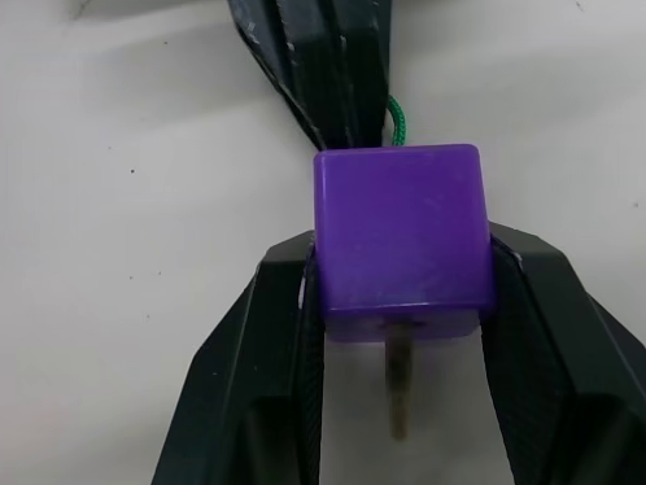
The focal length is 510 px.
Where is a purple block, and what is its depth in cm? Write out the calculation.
Location: (404, 253)
Opposite edges: (315, 246), (489, 239)
Apparent size = √((489 - 315)² + (246 - 239)²) = 174 px
Real size ≈ 2.8 cm
Depth = focal length · real size / apparent size = 510 · 2.8 / 174 = 8.2 cm
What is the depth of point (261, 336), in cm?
6.5
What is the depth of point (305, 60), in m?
0.095
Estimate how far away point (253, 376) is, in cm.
6.0
